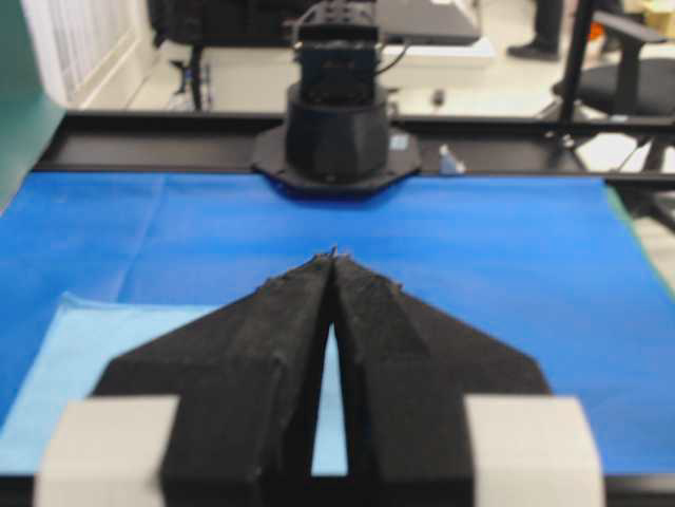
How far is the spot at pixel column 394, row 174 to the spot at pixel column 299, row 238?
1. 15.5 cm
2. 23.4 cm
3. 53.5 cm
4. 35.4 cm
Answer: 1. 15.5 cm
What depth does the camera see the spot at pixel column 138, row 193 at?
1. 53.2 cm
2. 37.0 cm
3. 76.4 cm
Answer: 3. 76.4 cm
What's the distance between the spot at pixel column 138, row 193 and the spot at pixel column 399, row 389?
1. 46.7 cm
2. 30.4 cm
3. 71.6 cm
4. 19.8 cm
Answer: 3. 71.6 cm
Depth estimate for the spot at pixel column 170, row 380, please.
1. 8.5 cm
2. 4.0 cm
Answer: 1. 8.5 cm
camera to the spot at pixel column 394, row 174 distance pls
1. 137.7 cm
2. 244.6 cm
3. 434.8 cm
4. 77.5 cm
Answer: 4. 77.5 cm
